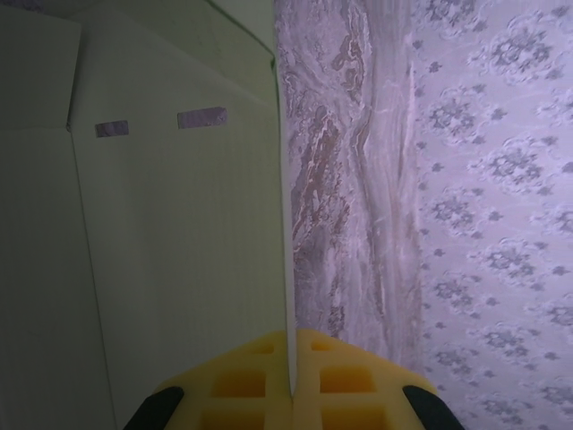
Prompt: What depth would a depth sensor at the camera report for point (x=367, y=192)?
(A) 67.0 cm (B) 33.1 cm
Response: B

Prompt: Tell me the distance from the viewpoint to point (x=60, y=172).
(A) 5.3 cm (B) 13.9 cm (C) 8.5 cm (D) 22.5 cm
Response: B

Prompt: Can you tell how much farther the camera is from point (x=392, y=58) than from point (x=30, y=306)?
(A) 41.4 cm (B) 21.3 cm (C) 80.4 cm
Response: B

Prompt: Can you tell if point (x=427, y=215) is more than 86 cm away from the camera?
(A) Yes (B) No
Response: B

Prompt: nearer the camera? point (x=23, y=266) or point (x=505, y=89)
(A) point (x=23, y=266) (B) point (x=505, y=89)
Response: A

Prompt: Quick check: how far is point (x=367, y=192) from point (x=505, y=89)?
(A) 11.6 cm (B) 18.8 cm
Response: B

